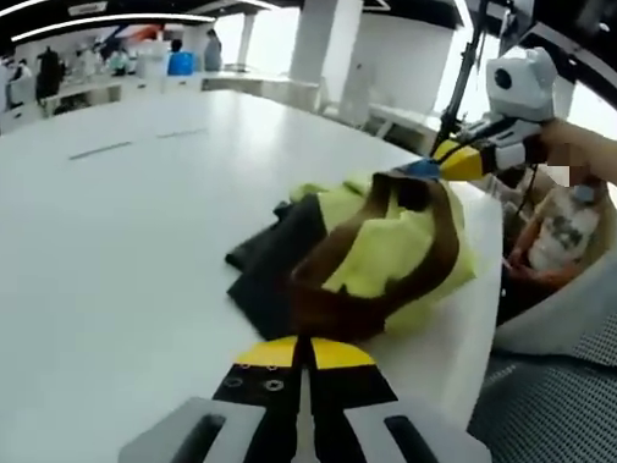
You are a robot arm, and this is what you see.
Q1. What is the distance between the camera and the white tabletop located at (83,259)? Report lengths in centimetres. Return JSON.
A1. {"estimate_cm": 15.7}

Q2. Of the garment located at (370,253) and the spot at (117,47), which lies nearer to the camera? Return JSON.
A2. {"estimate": "garment located at (370,253)"}

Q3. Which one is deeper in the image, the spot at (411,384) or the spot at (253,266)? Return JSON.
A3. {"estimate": "spot at (253,266)"}

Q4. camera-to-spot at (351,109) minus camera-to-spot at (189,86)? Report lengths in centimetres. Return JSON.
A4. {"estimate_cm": 147.9}

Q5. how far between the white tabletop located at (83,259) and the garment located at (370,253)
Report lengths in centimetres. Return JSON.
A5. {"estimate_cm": 22.6}

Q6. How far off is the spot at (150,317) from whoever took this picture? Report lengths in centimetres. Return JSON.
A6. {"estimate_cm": 14.2}

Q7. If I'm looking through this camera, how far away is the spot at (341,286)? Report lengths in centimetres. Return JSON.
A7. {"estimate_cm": 13.9}

